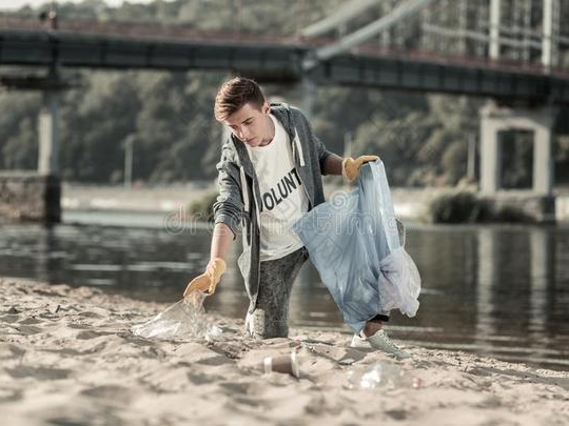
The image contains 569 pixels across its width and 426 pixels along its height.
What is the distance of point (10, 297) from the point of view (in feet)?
29.9

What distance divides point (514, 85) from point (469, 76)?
3984 millimetres

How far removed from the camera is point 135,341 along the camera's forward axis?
227 inches

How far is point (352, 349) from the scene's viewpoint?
6.22 meters

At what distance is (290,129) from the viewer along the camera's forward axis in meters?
6.27

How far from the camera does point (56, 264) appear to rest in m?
20.2

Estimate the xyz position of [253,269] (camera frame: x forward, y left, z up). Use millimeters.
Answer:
(6263, 160, -293)

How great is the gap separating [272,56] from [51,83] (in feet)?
32.0

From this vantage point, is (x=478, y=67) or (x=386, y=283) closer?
(x=386, y=283)

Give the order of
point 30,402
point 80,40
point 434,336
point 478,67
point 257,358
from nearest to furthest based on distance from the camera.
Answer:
point 30,402 → point 257,358 → point 434,336 → point 80,40 → point 478,67

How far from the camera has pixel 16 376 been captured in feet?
14.9

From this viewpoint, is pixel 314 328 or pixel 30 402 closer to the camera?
pixel 30 402

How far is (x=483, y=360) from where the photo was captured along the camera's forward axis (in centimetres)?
781

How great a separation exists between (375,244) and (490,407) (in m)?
1.80

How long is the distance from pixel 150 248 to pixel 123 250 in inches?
62.9

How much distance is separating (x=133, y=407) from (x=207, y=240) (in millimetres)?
30744

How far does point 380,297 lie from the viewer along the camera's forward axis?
6.28m

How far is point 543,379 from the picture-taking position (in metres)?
6.53

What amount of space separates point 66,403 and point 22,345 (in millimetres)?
1510

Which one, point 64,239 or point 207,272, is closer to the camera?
point 207,272

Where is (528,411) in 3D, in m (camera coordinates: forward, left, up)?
(4.81, -0.97, -0.79)

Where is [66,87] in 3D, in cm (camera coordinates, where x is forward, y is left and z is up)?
(5028, 898, 518)

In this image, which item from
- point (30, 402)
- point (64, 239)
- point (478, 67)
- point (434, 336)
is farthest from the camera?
point (478, 67)
